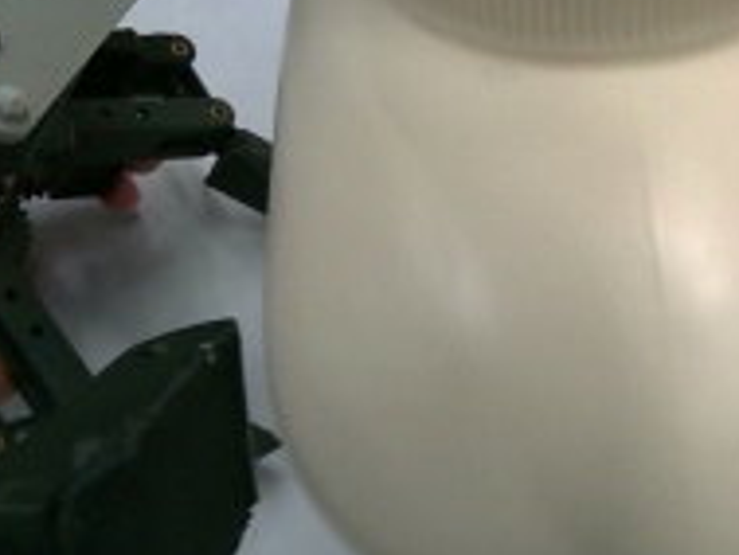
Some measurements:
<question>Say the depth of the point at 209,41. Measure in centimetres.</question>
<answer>Roughly 36.1cm.</answer>
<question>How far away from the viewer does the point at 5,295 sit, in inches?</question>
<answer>About 8.6in from the camera.</answer>
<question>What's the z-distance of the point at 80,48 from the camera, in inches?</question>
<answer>The point at 80,48 sits about 7.4in away.</answer>
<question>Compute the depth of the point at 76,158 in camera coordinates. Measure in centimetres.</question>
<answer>24.9cm, roughly.</answer>
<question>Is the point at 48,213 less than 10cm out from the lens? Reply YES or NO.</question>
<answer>NO.</answer>
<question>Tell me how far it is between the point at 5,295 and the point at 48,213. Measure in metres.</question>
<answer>Straight line: 0.112m.</answer>
